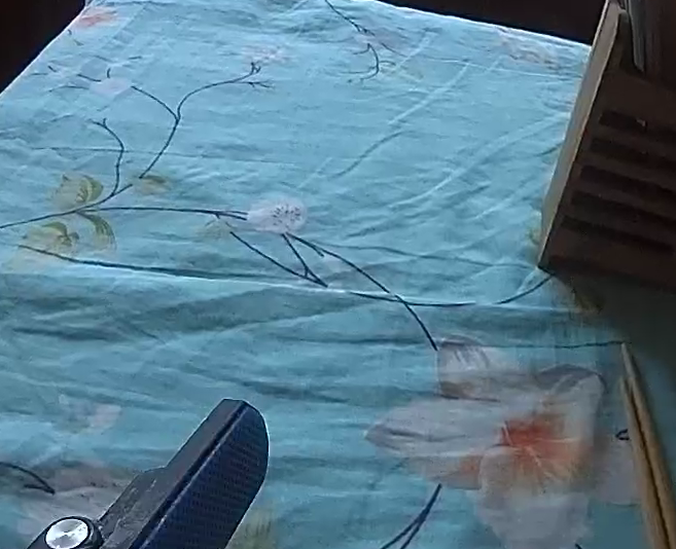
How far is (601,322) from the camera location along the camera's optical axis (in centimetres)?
28.9

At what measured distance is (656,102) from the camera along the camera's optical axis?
0.242 m

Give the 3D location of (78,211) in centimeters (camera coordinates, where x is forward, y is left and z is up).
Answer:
(31.0, 13.6, 3.0)

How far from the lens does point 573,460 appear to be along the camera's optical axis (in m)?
0.232

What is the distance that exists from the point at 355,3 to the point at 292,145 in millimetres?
244

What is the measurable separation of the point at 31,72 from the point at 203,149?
17.0 cm

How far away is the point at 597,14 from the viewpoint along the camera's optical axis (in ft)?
3.801

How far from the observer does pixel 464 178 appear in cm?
36.8

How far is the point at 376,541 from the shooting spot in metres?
0.204

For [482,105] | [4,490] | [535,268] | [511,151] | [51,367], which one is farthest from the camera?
[482,105]

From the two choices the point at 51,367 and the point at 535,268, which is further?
the point at 535,268

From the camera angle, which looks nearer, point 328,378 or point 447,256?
point 328,378

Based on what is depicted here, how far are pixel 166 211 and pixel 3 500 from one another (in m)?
0.168

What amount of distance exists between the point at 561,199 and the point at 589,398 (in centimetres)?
9.8

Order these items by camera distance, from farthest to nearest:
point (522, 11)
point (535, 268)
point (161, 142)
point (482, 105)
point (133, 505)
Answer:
point (522, 11)
point (482, 105)
point (161, 142)
point (535, 268)
point (133, 505)

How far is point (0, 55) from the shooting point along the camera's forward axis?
124.1cm

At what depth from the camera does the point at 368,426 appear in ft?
0.786

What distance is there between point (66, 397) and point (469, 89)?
35.3cm

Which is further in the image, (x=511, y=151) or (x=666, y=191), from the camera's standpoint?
(x=511, y=151)

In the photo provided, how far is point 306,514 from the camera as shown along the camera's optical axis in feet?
0.688

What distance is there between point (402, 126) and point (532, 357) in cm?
19.2

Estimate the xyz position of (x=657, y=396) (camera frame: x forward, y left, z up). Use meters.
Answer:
(0.256, -0.141, -0.058)

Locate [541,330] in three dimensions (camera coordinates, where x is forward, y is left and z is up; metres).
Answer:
(0.282, -0.093, -0.027)
